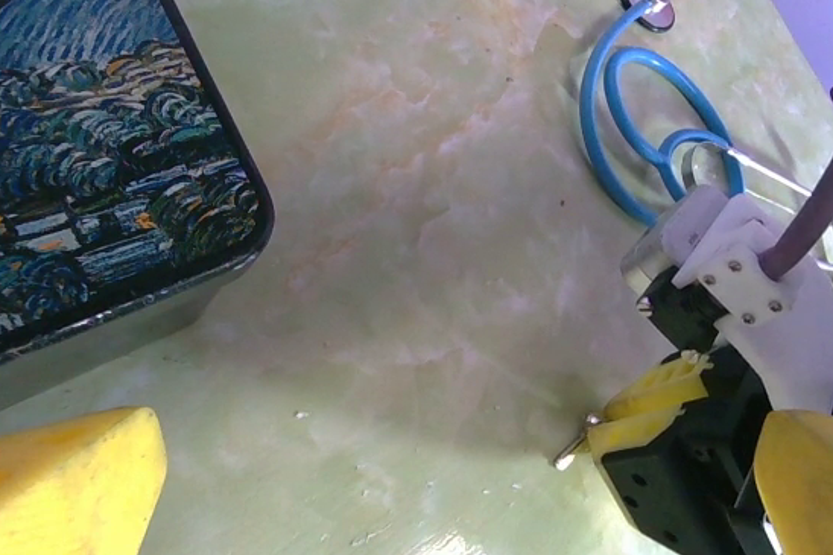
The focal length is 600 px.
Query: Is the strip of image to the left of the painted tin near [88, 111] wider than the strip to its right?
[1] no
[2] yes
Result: 1
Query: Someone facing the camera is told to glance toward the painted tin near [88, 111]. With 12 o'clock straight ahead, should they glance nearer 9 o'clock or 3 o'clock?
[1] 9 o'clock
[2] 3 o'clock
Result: 2
